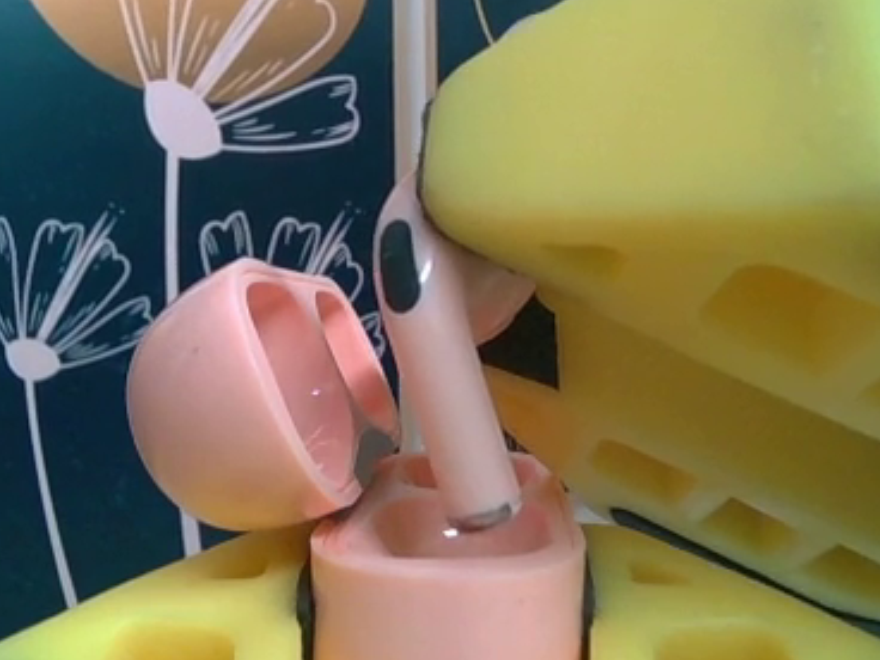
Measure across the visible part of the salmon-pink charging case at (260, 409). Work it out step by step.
Physical size ~ 2.0 cm
Edges: (201, 284), (313, 519)
Size in pixels = sqrt((313 - 201)**2 + (519 - 284)**2) = 260 px
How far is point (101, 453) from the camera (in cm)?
52.4
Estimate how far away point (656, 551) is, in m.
0.083
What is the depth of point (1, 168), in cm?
48.7
